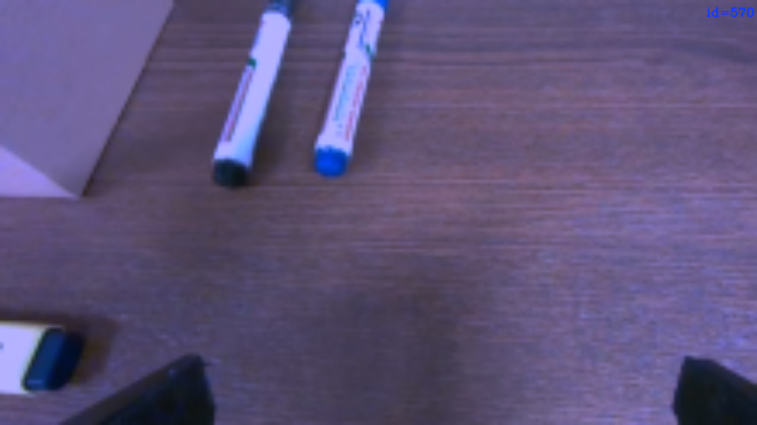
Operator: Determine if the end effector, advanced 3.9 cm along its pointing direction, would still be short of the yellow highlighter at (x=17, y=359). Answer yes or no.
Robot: Yes
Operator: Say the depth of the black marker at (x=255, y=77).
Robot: 23.9 cm
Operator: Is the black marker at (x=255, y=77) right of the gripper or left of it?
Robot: Left
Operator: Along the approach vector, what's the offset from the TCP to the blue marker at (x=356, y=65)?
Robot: 17.0 cm
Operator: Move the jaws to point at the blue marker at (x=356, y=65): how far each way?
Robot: Left: 4.6 cm, up: 3.3 cm
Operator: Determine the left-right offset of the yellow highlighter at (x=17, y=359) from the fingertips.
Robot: Left: 16.2 cm
